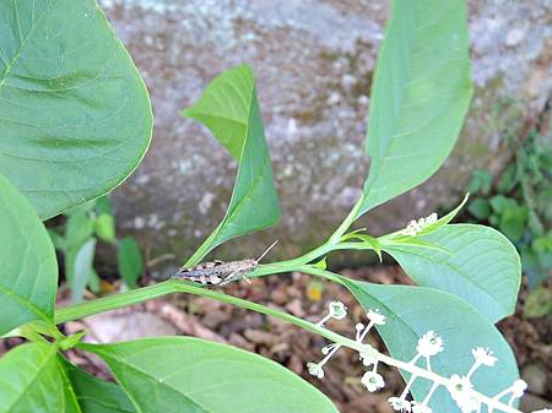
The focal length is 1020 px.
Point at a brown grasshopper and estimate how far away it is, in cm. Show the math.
Location: (220, 271)
Edges: (172, 277), (276, 244)
Apparent size = √((276 − 172)² + (277 − 244)²) = 109 px
True size ≈ 3.5 cm
Depth = focal length × true size / apparent size = 1020 × 3.5 / 109 = 32.8 cm
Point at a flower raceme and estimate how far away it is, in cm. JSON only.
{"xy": [459, 392], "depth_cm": 30.4}
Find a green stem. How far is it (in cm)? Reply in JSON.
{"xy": [189, 288], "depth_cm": 32.0}
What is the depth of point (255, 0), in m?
0.65
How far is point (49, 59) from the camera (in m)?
0.35
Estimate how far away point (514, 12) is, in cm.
72.9
